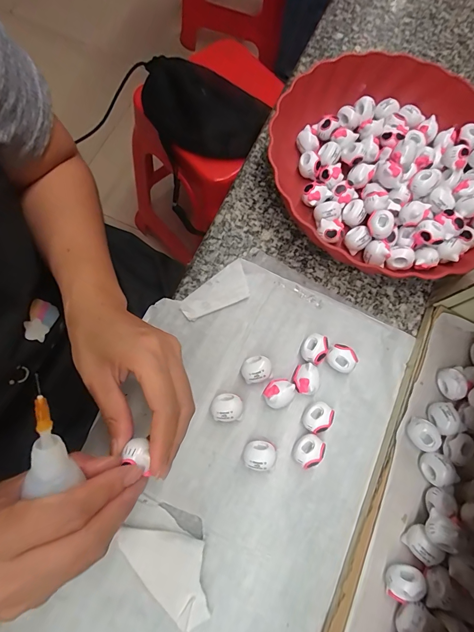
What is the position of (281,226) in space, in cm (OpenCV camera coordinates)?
(4.5, -8.9, 35.1)

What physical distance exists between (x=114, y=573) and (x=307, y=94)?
0.454 m

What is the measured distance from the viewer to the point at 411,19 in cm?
45.8

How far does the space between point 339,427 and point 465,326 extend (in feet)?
0.455

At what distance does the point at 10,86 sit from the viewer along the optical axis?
9.53 inches

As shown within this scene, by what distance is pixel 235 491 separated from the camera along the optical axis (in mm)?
276

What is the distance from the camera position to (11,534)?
15.7cm

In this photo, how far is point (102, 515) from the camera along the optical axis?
179 millimetres

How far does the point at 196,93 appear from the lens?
2.209 ft

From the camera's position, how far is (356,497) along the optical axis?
0.284 metres

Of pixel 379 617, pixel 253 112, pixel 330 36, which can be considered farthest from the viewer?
pixel 253 112

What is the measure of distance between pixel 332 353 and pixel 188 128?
1.869 ft

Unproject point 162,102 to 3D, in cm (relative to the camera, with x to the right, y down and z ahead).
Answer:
(-14.6, -41.7, 68.8)

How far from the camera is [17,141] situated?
0.864ft

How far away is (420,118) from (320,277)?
217mm

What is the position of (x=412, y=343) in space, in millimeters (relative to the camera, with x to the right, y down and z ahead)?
(160, 25, 320)

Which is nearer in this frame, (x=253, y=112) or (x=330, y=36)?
(x=330, y=36)

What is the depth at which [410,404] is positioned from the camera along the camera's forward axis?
29.1 centimetres

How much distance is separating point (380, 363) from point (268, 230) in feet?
0.537

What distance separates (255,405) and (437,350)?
0.165 meters

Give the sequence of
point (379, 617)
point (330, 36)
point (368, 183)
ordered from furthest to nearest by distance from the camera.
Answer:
point (330, 36)
point (368, 183)
point (379, 617)

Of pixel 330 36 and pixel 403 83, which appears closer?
pixel 403 83

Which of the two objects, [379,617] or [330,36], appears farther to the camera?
[330,36]
